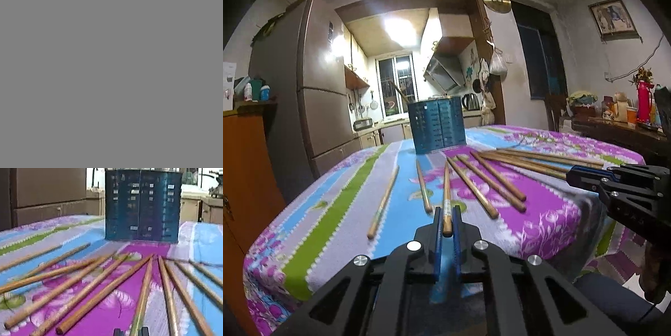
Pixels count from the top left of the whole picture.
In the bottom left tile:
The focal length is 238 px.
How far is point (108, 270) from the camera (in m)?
0.28
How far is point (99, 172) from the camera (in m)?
2.85
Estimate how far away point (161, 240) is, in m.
0.44
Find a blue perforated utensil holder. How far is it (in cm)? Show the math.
Position in the image: (143, 210)
Edges: (105, 204), (180, 207)
Size in the image = sqrt((180 - 105)**2 + (207 - 204)**2) = 75 px
Real size ~ 14.4 cm
Depth = focal length * real size / size in the image = 238 * 14.4 / 75 = 45.7 cm
